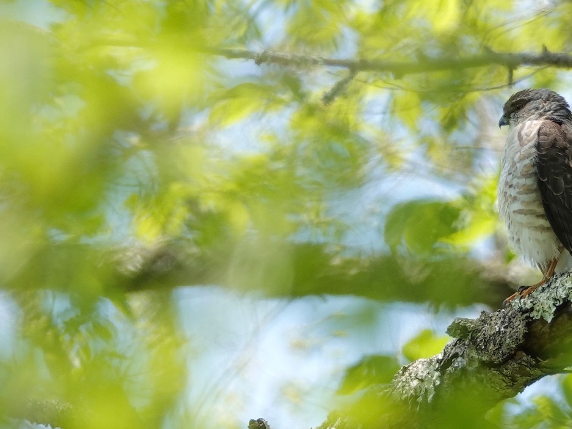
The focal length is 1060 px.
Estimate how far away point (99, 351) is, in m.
0.559
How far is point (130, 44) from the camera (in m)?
0.561
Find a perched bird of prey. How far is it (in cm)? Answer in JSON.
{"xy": [550, 186], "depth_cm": 103.6}
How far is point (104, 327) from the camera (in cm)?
55.6
